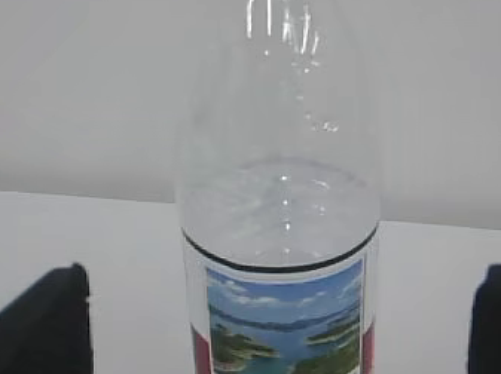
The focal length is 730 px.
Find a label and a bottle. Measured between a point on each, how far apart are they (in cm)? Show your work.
Label: at (281, 334), depth: about 21.5 cm
Bottle: at (277, 175), depth: about 20.0 cm
Difference across the image: about 4.8 cm
Depth difference = 21.5 - 20.0 = 1.5 cm
Straight-line distance = sqrt(difference across the image^2 + depth difference^2) = sqrt(4.8^2 + 1.5^2) = 5.0 cm
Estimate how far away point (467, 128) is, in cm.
43.8
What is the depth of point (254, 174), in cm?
20.0
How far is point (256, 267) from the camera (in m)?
0.20
